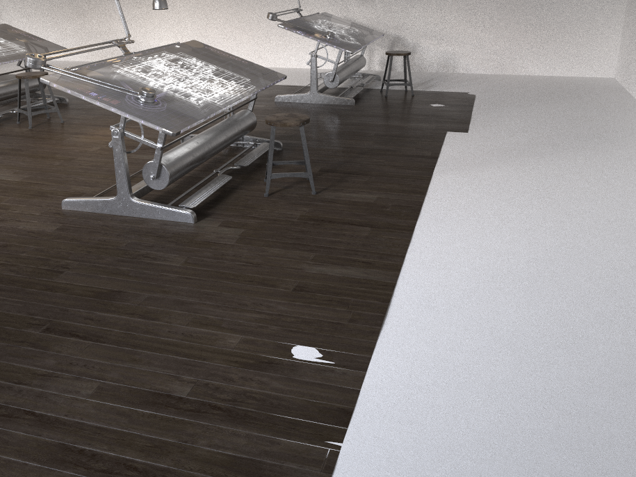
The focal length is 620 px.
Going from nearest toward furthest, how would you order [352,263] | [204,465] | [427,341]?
1. [204,465]
2. [427,341]
3. [352,263]

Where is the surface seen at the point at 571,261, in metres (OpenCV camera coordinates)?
(1.37, 0.12, 3.36)

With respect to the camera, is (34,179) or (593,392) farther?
(34,179)

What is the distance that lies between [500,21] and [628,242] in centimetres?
608

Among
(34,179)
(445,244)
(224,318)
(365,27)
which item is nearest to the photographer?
(224,318)

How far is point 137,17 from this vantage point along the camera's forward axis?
10.2 meters

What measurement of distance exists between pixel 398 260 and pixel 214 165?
217cm

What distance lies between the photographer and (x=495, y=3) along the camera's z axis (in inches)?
340

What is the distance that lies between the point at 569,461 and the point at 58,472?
164 centimetres

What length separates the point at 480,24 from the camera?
28.9 ft

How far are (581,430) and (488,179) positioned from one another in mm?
2719

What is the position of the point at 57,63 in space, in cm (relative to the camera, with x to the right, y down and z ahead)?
(-456, -306, 1054)

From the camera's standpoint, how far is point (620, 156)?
5.12m

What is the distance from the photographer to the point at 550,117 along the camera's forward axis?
6.43 meters

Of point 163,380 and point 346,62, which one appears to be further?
point 346,62

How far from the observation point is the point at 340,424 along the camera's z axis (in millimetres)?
2200

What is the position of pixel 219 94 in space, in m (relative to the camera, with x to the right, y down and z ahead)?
(-0.69, -1.02, 4.30)

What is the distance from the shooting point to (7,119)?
6.59 meters

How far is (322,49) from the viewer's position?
9552 mm

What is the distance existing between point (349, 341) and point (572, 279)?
129cm

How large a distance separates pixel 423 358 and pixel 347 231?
1316 millimetres

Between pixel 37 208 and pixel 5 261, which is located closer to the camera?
pixel 5 261

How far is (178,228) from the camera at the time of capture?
12.5ft
